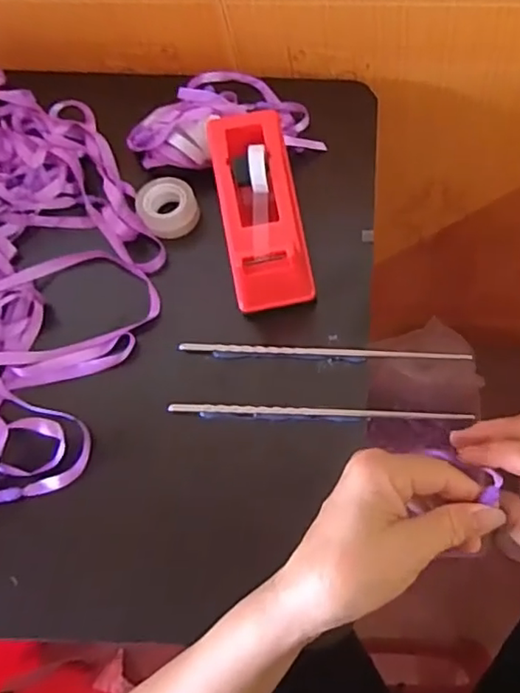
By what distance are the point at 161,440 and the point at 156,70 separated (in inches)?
15.91

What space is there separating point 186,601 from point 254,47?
0.504 m

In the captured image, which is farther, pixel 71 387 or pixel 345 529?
pixel 71 387

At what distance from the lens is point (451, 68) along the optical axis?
0.565 metres

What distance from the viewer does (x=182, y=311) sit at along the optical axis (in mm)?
508

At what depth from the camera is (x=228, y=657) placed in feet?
1.059

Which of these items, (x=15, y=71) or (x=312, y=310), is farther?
(x=15, y=71)

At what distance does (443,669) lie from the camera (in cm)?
97.7

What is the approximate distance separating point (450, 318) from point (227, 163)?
0.784m

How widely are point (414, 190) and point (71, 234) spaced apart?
1.399 ft

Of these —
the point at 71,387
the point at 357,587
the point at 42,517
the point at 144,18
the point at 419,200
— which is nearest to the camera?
the point at 357,587

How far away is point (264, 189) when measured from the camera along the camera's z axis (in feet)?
1.479

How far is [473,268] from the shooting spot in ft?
3.431

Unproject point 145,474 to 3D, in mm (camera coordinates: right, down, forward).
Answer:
(-79, 96, 475)

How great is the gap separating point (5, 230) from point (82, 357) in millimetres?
148

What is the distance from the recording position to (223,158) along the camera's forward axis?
0.469m

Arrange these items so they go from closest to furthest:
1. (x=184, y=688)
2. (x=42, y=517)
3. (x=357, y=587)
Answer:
(x=357, y=587), (x=184, y=688), (x=42, y=517)

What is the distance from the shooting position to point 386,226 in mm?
814

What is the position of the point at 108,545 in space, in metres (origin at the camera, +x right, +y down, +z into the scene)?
(-0.101, 0.142, 0.458)

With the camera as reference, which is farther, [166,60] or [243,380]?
[166,60]

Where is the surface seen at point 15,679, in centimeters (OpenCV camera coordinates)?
(-40.3, 57.7, 115.6)

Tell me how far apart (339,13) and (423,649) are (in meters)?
0.984

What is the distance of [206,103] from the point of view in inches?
20.93
